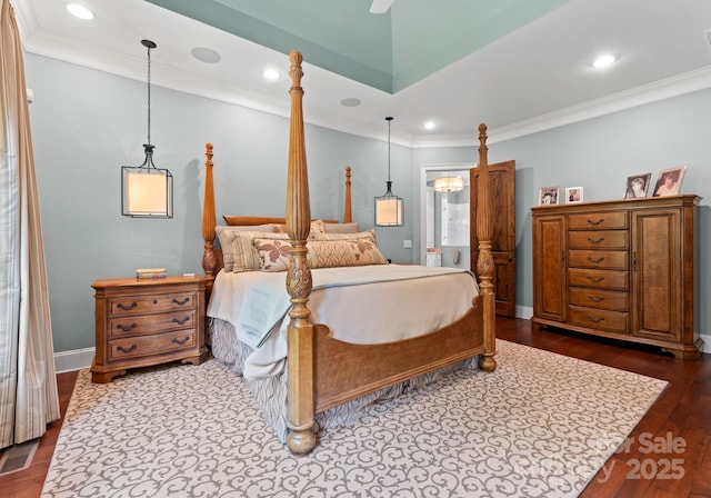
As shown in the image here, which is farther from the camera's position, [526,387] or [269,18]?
[269,18]

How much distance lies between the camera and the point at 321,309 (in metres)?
1.74

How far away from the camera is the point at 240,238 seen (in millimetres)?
2877

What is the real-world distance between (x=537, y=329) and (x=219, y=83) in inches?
178

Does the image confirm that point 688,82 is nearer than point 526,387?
No

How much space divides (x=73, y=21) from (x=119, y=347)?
2.47m

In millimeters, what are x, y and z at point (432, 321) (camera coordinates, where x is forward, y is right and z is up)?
(2256, 542, -511)

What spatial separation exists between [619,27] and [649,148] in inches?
64.5

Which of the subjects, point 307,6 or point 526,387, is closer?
point 526,387

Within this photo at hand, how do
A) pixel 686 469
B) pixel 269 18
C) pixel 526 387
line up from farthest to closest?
pixel 269 18 → pixel 526 387 → pixel 686 469

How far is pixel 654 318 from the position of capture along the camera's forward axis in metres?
3.03

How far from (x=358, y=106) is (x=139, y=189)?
257cm

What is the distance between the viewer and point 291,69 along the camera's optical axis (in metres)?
1.67

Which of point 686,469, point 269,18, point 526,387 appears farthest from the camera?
point 269,18

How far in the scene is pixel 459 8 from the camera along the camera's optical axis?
2.79 m

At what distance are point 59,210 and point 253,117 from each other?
1.98 m

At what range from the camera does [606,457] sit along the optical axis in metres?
1.54

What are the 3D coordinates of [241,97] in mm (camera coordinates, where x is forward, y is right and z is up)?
(3482, -1235, 1645)

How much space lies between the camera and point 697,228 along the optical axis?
312 centimetres

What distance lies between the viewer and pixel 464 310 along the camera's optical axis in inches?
98.0

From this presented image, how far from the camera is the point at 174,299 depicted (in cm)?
261

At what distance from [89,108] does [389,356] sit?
3163 mm

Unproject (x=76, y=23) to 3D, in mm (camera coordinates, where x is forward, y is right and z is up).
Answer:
(2441, -2124, 1710)
